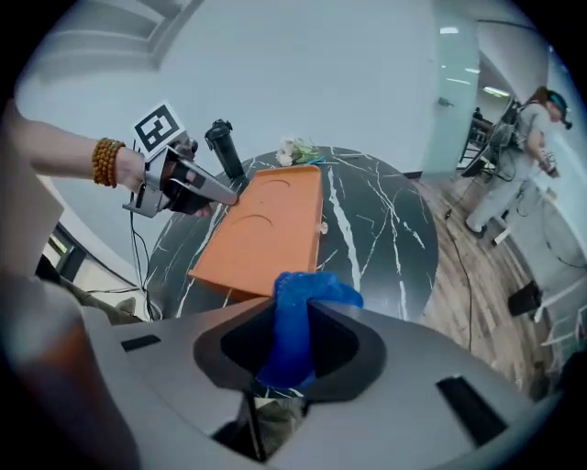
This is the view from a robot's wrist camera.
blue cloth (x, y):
(307, 288)
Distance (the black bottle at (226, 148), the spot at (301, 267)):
20 inches
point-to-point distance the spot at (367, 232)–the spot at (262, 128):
45 inches
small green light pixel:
no small green light in view
